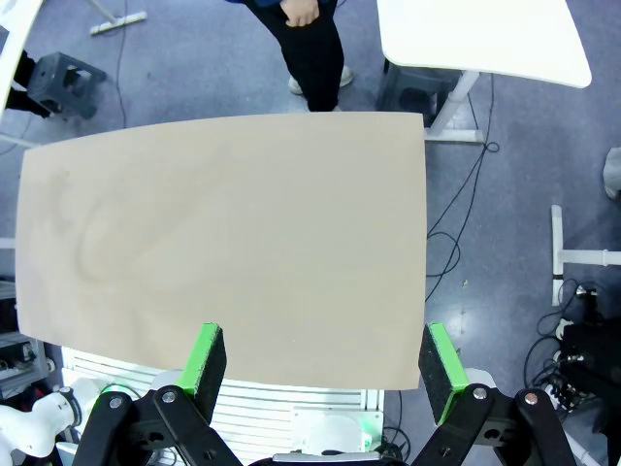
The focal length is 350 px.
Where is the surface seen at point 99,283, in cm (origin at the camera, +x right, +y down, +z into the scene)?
(-55.0, 11.1, 79.2)

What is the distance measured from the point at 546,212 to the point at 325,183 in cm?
139.5

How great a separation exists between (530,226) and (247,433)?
1539 mm

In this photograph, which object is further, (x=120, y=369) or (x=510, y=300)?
(x=510, y=300)

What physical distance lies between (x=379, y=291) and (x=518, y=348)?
1265 millimetres

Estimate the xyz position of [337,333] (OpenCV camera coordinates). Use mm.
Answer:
(53, 193, 718)

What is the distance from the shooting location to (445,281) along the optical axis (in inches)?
61.34

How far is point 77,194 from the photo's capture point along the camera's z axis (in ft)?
2.66

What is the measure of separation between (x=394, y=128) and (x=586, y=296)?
1.49 meters

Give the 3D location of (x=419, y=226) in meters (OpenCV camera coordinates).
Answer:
(0.223, -0.030, 0.706)

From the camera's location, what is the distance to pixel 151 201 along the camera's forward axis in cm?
77.8

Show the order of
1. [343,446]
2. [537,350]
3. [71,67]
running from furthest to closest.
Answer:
1. [71,67]
2. [537,350]
3. [343,446]

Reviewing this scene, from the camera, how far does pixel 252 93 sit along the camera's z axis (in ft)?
5.52

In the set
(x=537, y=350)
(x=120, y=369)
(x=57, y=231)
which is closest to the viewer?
(x=57, y=231)

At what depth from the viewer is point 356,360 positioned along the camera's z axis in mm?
711

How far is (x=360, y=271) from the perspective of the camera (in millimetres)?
717

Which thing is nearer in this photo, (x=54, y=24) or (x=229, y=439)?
(x=229, y=439)

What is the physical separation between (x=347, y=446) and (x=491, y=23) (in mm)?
1116

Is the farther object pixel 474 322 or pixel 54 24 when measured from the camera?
pixel 54 24

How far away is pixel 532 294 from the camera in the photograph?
4.916 ft

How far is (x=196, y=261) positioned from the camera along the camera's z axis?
760 mm

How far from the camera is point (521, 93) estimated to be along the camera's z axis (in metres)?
1.53

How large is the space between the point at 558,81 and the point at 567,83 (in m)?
0.03
